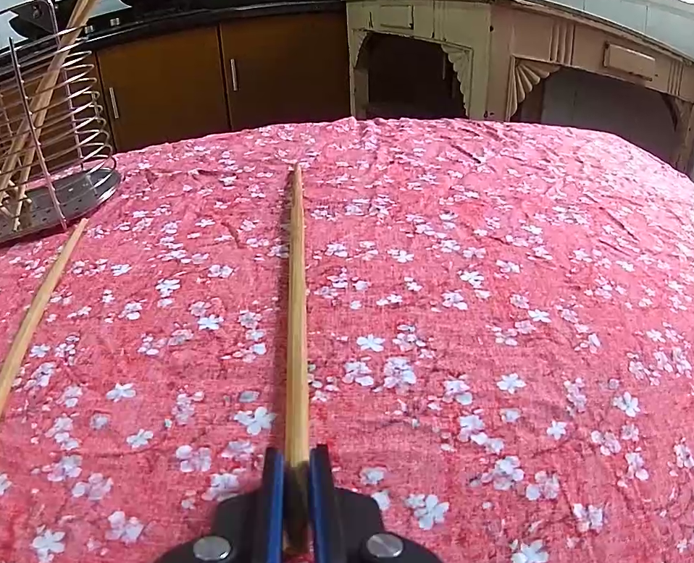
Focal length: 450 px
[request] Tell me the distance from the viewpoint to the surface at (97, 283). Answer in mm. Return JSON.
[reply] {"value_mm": 200}
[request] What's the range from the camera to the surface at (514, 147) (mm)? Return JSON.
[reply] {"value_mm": 405}
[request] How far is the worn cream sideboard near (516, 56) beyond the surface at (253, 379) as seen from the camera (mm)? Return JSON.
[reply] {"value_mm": 526}
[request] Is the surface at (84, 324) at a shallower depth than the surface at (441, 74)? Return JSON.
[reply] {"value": true}
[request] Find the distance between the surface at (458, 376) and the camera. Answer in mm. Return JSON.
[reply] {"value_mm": 156}
